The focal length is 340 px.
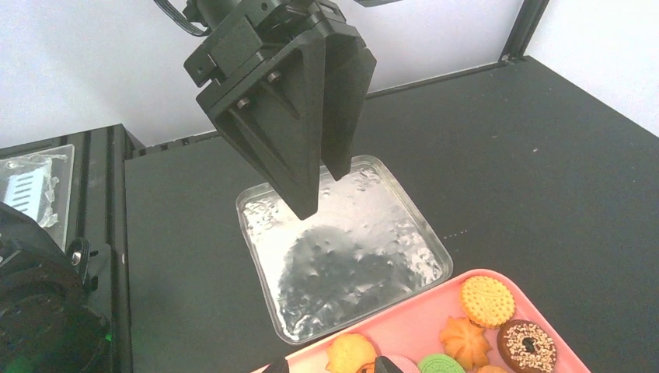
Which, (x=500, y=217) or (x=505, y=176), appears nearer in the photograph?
(x=500, y=217)

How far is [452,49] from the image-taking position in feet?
2.037

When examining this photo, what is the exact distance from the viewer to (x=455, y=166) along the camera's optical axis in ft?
1.427

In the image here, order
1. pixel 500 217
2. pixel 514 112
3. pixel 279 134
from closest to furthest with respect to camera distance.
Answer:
pixel 279 134
pixel 500 217
pixel 514 112

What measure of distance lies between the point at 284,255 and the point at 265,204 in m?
0.070

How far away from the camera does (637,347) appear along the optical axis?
0.959 ft

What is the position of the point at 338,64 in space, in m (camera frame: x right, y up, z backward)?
(0.008, 0.079, -0.215)

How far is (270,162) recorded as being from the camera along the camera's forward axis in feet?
0.577

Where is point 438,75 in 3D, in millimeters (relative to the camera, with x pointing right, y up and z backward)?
(220, 218, -654)

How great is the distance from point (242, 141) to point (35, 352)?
0.190 m

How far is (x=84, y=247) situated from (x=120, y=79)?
0.237 meters

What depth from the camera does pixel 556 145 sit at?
0.465 metres

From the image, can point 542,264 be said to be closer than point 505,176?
Yes

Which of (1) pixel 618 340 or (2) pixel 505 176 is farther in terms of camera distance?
(2) pixel 505 176

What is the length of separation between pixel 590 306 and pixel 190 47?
1.767ft

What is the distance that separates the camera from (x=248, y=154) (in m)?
0.175

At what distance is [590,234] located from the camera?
1.209 ft

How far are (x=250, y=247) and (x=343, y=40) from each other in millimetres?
233

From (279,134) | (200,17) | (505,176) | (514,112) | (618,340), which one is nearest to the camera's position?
(279,134)

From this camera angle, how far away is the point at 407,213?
0.380 meters

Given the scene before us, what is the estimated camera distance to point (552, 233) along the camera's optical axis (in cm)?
36.9

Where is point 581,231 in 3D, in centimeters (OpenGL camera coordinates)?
(28.6, -4.9, -37.2)

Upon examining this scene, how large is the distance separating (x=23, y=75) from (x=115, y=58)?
10.1 cm
